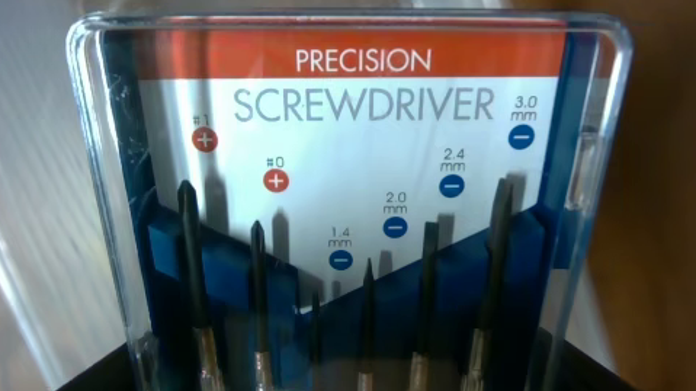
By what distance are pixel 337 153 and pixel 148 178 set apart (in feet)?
0.102

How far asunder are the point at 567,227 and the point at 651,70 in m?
0.202

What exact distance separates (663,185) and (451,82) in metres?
0.224

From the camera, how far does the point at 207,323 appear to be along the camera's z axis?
8.4 centimetres

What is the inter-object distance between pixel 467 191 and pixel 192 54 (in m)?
0.048

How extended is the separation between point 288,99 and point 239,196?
0.061 feet

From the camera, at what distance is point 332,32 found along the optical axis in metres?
0.068

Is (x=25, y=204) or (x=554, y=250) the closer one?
(x=554, y=250)

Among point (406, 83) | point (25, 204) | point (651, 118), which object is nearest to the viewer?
point (406, 83)

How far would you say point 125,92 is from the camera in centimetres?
7.0

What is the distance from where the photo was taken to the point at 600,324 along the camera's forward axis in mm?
257

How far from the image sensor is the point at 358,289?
8.6cm

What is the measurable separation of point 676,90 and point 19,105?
34.1 centimetres

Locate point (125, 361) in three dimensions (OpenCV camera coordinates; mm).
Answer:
(-37, 28, 77)

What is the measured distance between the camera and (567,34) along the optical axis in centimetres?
6.9

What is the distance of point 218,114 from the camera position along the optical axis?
0.073m

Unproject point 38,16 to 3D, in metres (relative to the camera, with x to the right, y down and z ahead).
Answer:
(-0.162, -0.094, 0.240)

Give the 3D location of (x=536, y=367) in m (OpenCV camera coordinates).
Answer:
(0.031, 0.028, 0.079)

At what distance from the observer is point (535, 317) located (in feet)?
0.276

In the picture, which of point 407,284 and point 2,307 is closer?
point 407,284

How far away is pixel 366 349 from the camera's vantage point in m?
0.088

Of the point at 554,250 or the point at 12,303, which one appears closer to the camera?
the point at 554,250

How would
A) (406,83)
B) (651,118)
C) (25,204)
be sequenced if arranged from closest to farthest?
(406,83) → (651,118) → (25,204)
